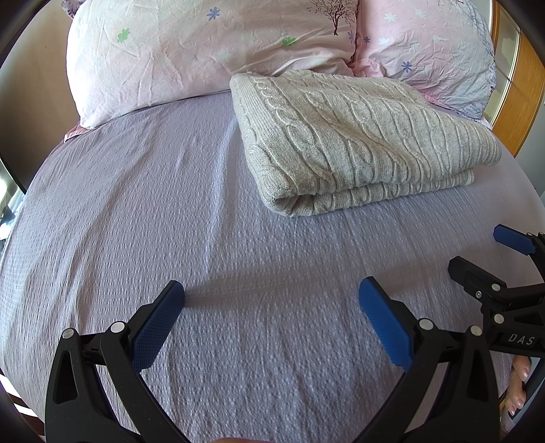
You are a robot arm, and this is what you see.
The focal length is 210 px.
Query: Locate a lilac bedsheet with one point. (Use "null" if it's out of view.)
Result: (170,211)
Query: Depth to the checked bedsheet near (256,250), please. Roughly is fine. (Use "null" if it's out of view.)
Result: null
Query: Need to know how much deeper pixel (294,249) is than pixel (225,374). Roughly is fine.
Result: Pixel (294,249) sits 5 cm further back.
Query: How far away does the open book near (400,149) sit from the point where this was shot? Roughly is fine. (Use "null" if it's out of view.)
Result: null
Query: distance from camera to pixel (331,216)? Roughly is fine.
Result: Approximately 15 cm.
